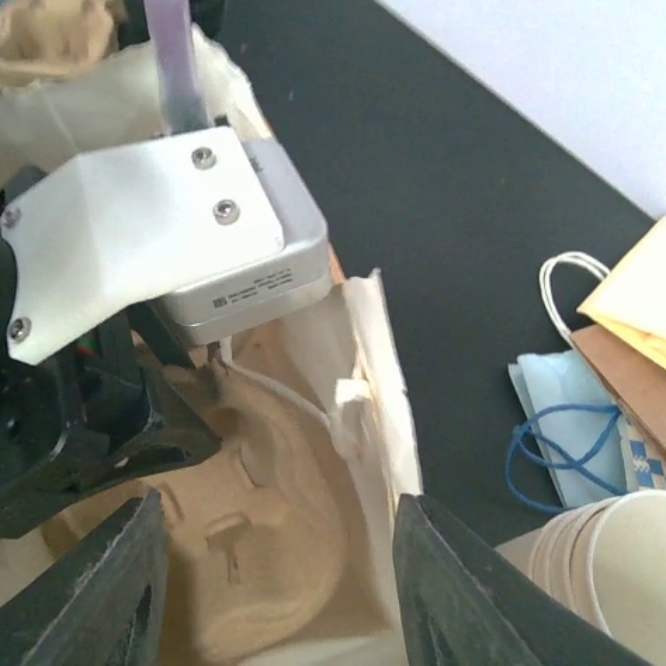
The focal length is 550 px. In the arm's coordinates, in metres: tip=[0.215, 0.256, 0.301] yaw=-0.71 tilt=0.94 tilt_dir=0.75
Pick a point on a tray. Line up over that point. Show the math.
Tray: at (271, 541)
Where the gripper would land: (223, 577)
Gap right in the picture ≈ 0.020 m
Gap up in the picture ≈ 0.013 m
Picture right, in the arm's axes = (cos(yaw), sin(yaw)) = (cos(-0.71), sin(-0.71)) = (0.758, -0.652)
Picture up, in the arm's axes = (-sin(yaw), cos(yaw)) = (0.652, 0.758)
Move = gap right · picture right + gap up · picture up = 0.020 · (0.758, -0.652) + 0.013 · (0.652, 0.758) = (0.024, -0.003) m
Target = tip + move = (0.215, 0.256) + (0.024, -0.003) = (0.239, 0.253) m
Length of the move = √(0.024² + (-0.003)²) = 0.024 m
Lined up before the move (within 0.02 m)? 0.024 ≥ 0.02, so no
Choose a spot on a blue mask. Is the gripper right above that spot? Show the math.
Blue mask: at (565, 426)
Where the gripper would land: (223, 577)
Gap right in the picture ≈ 0.265 m
Gap up in the picture ≈ 0.114 m
Picture right, in the arm's axes = (cos(yaw), sin(yaw)) = (cos(-0.71), sin(-0.71)) = (0.758, -0.652)
Picture up, in the arm's axes = (-sin(yaw), cos(yaw)) = (0.652, 0.758)
Move = gap right · picture right + gap up · picture up = 0.265 · (0.758, -0.652) + 0.114 · (0.652, 0.758) = (0.275, -0.086) m
Target = tip + move = (0.215, 0.256) + (0.275, -0.086) = (0.490, 0.170) m
Length of the move = √(0.275² + (-0.086)²) = 0.288 m
Lined up (within 0.02 m)? 0.288 ≥ 0.02, so no
